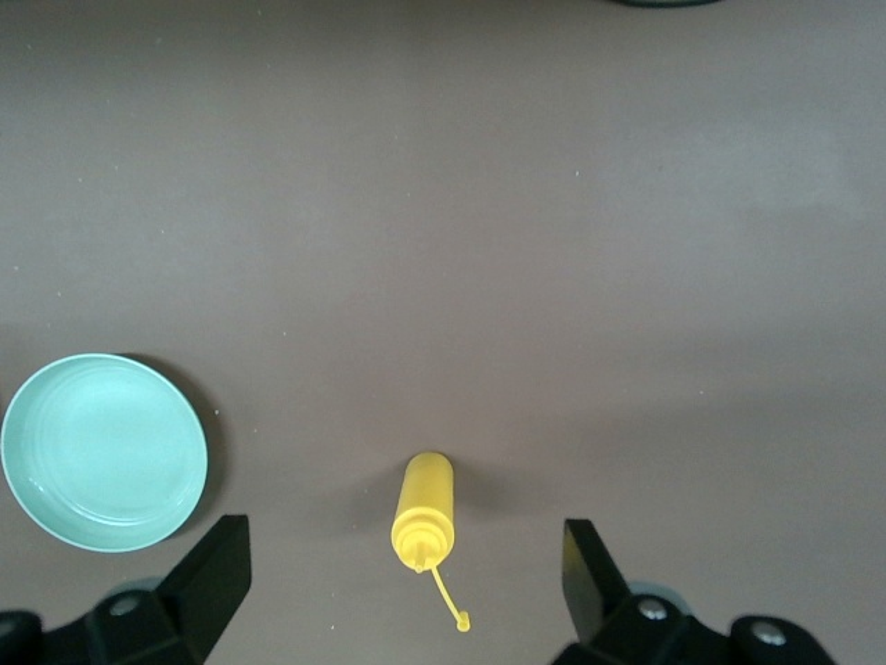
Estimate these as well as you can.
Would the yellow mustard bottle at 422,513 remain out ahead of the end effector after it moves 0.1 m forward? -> yes
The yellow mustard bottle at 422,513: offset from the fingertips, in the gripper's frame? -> left 0.005 m; down 0.102 m; forward 0.231 m
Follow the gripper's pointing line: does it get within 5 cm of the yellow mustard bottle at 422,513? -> no
